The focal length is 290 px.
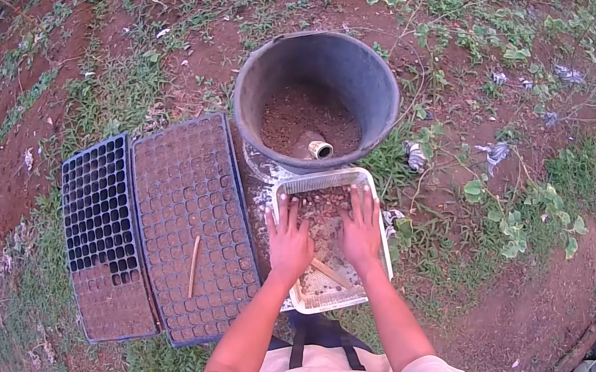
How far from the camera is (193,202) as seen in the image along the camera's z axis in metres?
0.632

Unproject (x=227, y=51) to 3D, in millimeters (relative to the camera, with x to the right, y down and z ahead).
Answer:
(-416, -776, 1473)

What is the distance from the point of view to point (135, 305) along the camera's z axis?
0.578 metres

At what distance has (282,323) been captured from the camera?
4.112 feet

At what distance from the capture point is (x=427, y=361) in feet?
1.003

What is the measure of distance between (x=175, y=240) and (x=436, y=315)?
4.333 feet

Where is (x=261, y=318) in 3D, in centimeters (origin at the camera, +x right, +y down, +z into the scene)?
(-6.2, 20.5, 41.3)

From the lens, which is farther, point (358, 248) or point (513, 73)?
point (513, 73)

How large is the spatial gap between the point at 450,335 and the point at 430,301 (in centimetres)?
28.7

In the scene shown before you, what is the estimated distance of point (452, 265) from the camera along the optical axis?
4.277 ft

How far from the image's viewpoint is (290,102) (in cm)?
68.5

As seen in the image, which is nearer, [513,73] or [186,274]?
[186,274]

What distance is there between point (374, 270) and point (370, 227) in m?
0.095

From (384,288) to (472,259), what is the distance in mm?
1182

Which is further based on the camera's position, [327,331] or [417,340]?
[327,331]

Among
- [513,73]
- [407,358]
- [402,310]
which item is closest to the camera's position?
[407,358]

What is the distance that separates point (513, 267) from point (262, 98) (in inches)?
65.53

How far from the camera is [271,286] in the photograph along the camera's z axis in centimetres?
47.6

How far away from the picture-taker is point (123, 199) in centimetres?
63.3

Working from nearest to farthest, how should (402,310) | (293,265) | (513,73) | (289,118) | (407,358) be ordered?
(407,358), (402,310), (293,265), (289,118), (513,73)

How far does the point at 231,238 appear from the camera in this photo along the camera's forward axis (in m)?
0.617

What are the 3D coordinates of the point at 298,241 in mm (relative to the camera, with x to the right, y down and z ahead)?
(1, 108, 553)

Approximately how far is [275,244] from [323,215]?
157 mm
